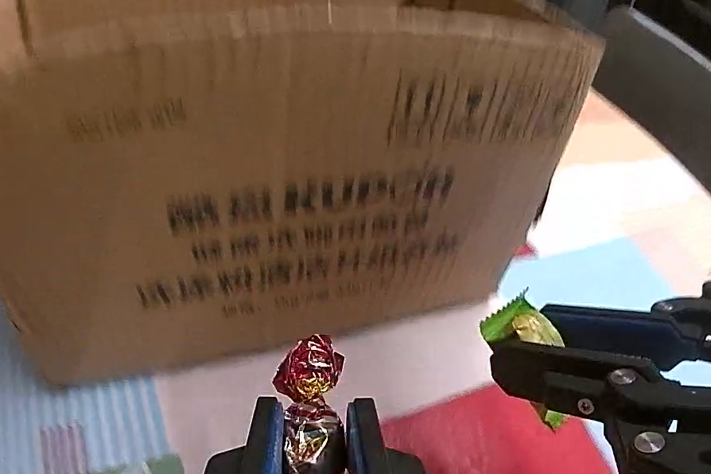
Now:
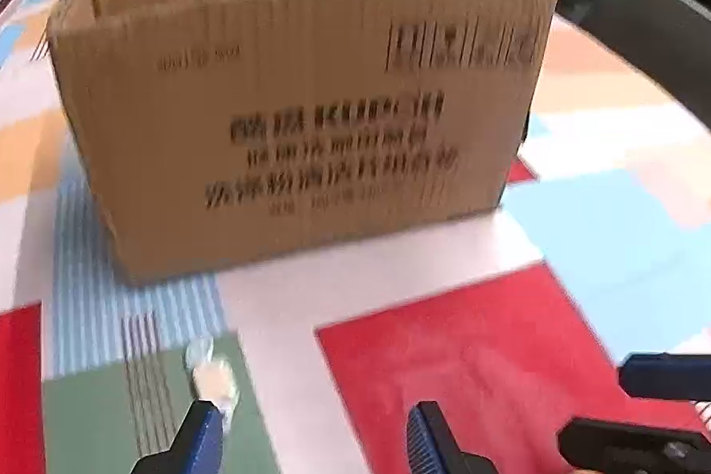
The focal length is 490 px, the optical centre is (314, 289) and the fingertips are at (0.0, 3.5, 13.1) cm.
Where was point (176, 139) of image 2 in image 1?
[97, 227]
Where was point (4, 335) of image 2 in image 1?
out of view
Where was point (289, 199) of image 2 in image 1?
[247, 298]
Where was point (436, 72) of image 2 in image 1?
[449, 146]
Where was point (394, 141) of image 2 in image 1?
[385, 229]
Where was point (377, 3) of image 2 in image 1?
[384, 53]
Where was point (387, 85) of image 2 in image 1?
[386, 160]
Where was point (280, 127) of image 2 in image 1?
[238, 213]
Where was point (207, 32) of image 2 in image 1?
[140, 85]
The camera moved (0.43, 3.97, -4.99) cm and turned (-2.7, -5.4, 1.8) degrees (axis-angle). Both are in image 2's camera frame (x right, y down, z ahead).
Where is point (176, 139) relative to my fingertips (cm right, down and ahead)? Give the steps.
Match in image 1: (97, 227)
Lens distortion: too large to triangulate
Depth ≈ 19.3 cm
Right of the camera ≈ -5.8 cm
Down from the camera ≈ -6.3 cm
From the fingertips = (right, down, depth) - fingertips = (-5.8, -6.3, 19.3) - (0.0, 3.5, 13.1) = (-5.8, -9.8, 6.2) cm
Would closing now pinch that exact spot? no
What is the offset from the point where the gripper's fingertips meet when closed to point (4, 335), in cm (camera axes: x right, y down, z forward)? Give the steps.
Match in image 1: out of view, so can't triangulate
Depth ≈ 24.2 cm
Right of the camera ≈ -18.0 cm
Down from the camera ≈ 2.6 cm
From the fingertips = (right, down, depth) - fingertips = (-18.0, 2.6, 24.2) - (0.0, 3.5, 13.1) = (-18.0, -0.9, 11.1) cm
Would closing now pinch that exact spot? no
